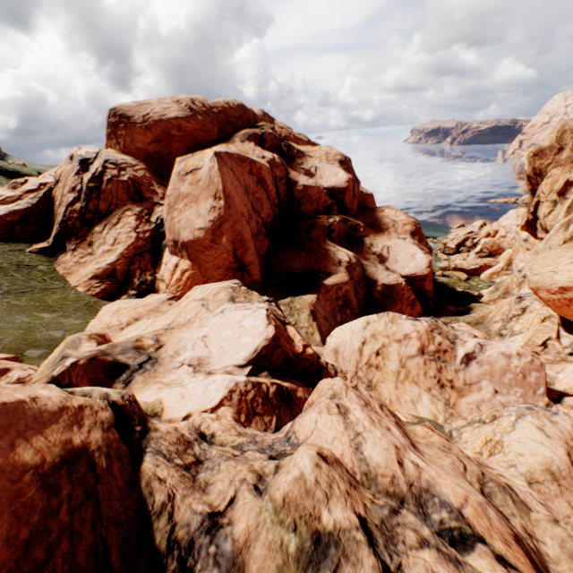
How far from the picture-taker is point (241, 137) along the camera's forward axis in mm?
37312

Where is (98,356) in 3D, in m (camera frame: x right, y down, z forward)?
(-8.13, 3.05, 12.42)

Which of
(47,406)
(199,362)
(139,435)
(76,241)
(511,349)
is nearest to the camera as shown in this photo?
(47,406)

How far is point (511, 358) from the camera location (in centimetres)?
1644

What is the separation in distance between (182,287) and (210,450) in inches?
939

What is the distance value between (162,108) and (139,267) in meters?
19.3

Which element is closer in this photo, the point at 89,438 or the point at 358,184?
the point at 89,438

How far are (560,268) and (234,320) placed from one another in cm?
2464

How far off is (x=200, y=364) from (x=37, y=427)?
11392 millimetres

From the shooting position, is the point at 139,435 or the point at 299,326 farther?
the point at 299,326

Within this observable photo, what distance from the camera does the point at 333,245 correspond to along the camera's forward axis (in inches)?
1293

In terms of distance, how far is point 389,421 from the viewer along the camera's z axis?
190 inches

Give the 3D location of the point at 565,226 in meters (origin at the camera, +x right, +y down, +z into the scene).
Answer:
(22.22, -4.82, 22.83)

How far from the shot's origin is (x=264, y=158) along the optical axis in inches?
1337

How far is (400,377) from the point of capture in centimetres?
1650

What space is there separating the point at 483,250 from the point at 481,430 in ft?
175

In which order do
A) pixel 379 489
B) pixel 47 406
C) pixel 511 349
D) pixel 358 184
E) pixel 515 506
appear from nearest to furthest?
pixel 47 406, pixel 379 489, pixel 515 506, pixel 511 349, pixel 358 184

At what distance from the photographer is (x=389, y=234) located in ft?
129

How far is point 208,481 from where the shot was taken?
299 centimetres

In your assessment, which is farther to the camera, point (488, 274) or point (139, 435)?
point (488, 274)

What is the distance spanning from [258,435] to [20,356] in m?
19.6

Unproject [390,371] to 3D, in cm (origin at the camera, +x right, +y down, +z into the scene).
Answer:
(611, 496, 1678)

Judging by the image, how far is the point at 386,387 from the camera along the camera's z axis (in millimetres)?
16359
